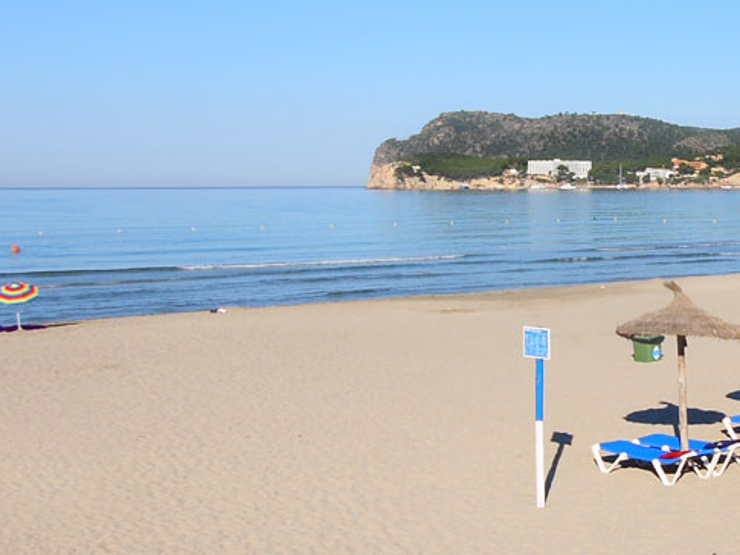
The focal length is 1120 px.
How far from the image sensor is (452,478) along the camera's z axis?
998cm

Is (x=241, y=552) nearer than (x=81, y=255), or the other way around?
(x=241, y=552)

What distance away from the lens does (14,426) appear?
12.8 metres

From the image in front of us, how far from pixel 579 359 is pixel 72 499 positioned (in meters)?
8.81

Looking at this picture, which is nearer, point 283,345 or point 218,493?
point 218,493

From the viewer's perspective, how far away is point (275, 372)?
52.3ft

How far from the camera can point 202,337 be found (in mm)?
19945

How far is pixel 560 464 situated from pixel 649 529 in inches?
79.5

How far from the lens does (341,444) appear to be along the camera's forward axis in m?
11.4

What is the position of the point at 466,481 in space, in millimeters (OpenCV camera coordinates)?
(852, 1801, 9854)

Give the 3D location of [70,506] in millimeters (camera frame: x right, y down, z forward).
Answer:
(-2480, 1916, 9592)

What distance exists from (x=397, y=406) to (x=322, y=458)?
2.53 meters

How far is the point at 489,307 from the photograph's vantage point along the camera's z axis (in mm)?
24986

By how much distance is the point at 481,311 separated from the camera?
23897 millimetres

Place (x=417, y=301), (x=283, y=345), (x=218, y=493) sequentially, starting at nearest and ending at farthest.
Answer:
(x=218, y=493), (x=283, y=345), (x=417, y=301)

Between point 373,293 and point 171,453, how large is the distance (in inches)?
778

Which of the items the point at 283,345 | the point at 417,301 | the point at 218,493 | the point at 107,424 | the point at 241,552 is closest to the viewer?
the point at 241,552

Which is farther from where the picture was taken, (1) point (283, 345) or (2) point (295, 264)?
(2) point (295, 264)

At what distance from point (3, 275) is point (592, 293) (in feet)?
66.0

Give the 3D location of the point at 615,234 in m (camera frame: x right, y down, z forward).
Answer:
(13.53, -2.40, 60.76)

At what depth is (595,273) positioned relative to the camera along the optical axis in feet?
118

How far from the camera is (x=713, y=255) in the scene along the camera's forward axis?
4438cm

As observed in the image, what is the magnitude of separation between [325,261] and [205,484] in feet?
109
